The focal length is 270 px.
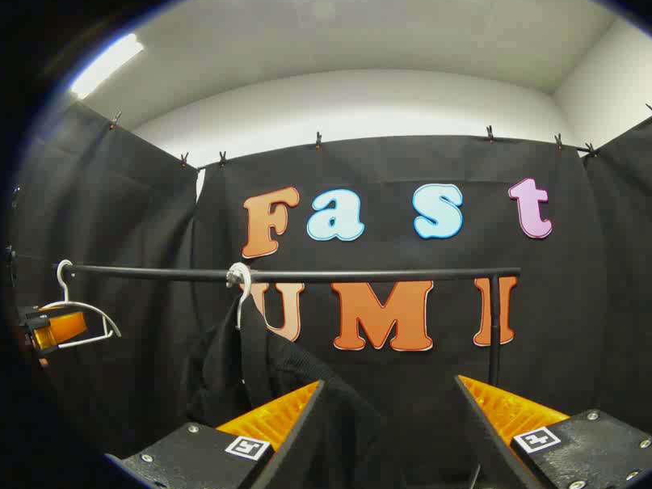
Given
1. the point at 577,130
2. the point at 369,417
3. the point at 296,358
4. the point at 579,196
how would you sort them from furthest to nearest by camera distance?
the point at 577,130 > the point at 579,196 > the point at 296,358 > the point at 369,417

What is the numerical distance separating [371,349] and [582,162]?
4.893ft

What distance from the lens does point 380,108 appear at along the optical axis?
62.24 inches

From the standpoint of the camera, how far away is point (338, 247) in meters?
1.034

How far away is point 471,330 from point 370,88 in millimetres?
2000

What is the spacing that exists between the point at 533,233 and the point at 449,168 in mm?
480

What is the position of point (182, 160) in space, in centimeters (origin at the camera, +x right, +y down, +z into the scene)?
(-89.5, -56.1, 127.6)

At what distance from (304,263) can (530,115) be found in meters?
2.082

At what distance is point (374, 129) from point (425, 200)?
21.54 inches

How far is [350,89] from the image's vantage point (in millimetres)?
1709

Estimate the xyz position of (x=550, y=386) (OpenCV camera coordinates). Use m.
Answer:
(0.901, 0.694, 0.608)

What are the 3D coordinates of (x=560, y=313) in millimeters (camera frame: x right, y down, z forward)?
(921, 313, 680)

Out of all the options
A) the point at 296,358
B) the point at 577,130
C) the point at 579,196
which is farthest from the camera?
the point at 577,130

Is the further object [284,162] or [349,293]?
[284,162]

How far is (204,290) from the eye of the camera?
1.210 meters

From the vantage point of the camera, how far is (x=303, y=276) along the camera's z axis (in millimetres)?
363

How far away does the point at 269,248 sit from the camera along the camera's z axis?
1.134 meters

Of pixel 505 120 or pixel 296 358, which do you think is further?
pixel 505 120

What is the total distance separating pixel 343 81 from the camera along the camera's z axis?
1758mm

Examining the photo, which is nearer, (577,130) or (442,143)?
(442,143)

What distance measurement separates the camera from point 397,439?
0.798m

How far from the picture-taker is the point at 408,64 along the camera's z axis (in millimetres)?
1606

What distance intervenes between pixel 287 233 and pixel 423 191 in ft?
2.007
